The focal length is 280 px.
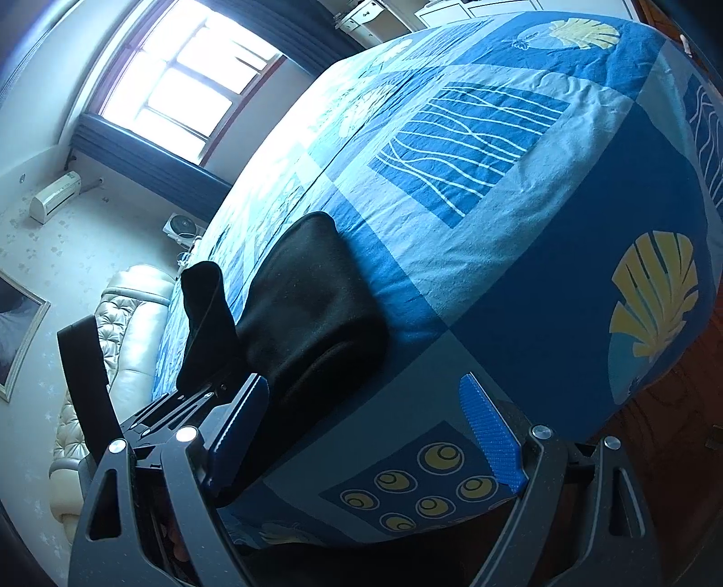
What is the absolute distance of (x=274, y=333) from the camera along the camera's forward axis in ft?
0.692

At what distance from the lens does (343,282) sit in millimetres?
183

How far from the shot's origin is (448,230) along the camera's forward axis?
0.567 ft

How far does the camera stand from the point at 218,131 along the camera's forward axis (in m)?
2.395

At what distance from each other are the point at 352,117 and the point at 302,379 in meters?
0.428

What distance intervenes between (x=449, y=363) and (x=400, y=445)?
0.077 meters

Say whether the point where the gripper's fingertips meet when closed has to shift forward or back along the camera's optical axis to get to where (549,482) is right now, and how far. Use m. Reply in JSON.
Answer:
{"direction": "back", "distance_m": 0.082}

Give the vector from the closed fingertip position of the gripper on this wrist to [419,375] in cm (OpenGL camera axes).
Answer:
(3.2, -0.9, -3.7)

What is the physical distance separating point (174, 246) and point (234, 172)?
109.6 centimetres

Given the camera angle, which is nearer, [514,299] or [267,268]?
[514,299]

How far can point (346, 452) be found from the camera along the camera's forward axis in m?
0.196

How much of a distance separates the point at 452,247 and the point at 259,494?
12.04 inches

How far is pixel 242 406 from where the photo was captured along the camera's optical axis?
9.1cm

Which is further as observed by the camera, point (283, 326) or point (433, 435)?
point (283, 326)

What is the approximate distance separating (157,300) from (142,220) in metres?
1.619

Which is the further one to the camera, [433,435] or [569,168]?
[433,435]

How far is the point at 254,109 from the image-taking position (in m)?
2.351

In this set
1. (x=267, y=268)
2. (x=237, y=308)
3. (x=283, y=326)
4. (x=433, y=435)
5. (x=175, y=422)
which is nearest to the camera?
(x=175, y=422)

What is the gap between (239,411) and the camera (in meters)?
0.088

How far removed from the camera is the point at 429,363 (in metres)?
0.163

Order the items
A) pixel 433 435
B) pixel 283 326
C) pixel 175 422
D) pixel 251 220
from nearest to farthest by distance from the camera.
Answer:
pixel 175 422, pixel 433 435, pixel 283 326, pixel 251 220

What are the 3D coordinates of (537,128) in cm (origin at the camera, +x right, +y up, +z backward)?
(12.6, 12.8, -14.4)

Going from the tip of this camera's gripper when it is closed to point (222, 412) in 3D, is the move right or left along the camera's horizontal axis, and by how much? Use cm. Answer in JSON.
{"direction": "left", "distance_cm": 5.3}

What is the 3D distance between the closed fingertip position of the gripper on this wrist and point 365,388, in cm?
5.5

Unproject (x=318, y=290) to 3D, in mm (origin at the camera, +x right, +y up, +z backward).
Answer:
(-32, 8, -190)

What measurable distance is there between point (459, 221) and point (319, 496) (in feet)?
0.882

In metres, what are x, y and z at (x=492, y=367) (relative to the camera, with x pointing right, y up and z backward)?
(0.075, -0.038, -0.150)
